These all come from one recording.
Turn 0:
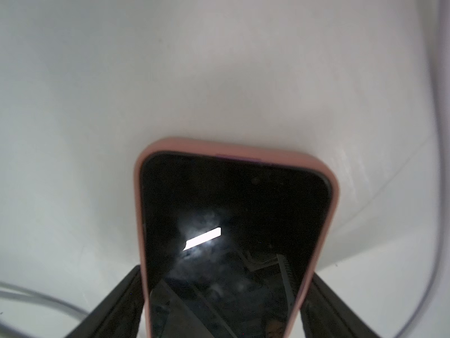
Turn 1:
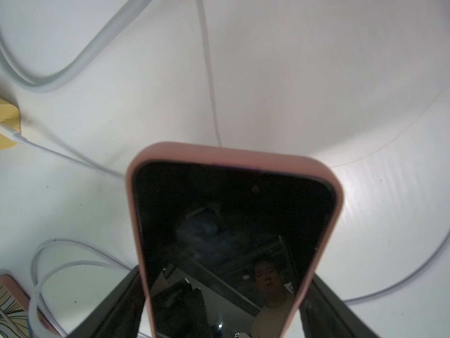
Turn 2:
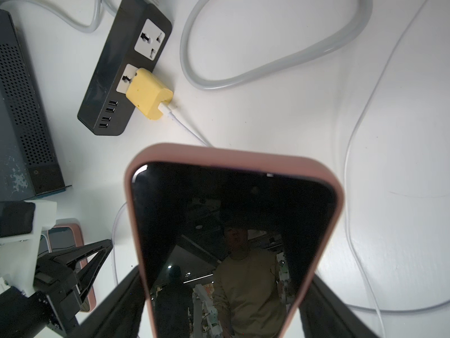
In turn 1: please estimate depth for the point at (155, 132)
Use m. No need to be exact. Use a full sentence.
Relative to the camera, the point at (155, 132) sits at a depth of 0.15 m.
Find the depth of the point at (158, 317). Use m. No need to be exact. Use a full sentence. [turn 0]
In camera coordinates, the point at (158, 317) has a depth of 0.09 m.
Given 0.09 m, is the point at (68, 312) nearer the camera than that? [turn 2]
No.
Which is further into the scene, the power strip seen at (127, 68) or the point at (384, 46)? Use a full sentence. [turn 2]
Between the power strip seen at (127, 68) and the point at (384, 46), the object deeper in the scene is the power strip seen at (127, 68).
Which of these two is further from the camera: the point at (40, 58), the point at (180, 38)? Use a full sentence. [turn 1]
Comparing how far the point at (40, 58) and the point at (180, 38) are from the camera, the farther is the point at (40, 58).
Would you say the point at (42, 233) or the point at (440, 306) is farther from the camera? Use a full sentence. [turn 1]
From the camera's viewpoint, the farther of the point at (42, 233) and the point at (440, 306) is the point at (42, 233).
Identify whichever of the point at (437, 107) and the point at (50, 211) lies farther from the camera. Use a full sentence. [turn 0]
Of the pair the point at (437, 107) and the point at (50, 211), the one farther out is the point at (50, 211).
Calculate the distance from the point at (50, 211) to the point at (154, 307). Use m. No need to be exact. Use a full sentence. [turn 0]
The distance separating the point at (50, 211) and the point at (154, 307) is roughly 0.07 m.
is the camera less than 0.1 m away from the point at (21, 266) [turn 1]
No.
